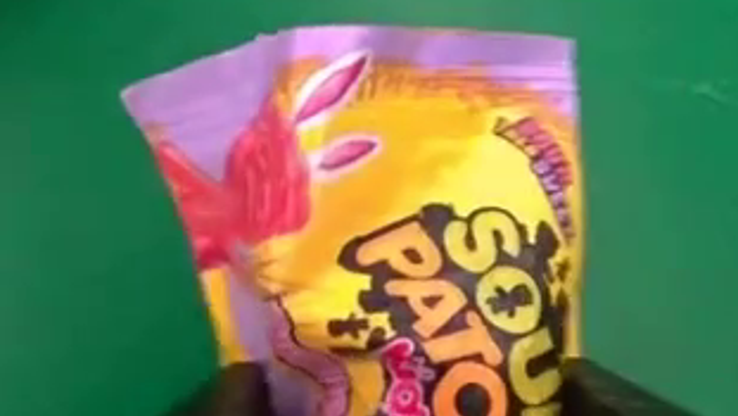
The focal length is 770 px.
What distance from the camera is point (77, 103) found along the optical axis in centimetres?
10.5

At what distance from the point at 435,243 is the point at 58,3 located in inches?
2.45

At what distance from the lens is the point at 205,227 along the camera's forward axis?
3.90 inches

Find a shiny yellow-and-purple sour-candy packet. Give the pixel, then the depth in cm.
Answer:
(397,326), 8.9 cm

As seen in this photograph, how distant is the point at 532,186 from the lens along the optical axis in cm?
9.6

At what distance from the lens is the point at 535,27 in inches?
4.61

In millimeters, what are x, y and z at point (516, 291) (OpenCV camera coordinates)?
(17, 10, 91)

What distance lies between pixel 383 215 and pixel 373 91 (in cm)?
1.5

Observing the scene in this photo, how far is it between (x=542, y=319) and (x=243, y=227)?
0.038 m

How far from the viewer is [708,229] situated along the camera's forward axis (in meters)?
0.116

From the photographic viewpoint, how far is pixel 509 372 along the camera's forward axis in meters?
0.089

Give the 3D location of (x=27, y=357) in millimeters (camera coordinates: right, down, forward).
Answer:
(-45, 20, 98)

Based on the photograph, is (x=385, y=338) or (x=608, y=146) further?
(x=608, y=146)

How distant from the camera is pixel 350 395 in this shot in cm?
8.9

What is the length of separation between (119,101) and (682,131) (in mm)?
82

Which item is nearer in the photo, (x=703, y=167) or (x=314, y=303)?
(x=314, y=303)

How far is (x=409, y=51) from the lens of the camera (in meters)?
0.098
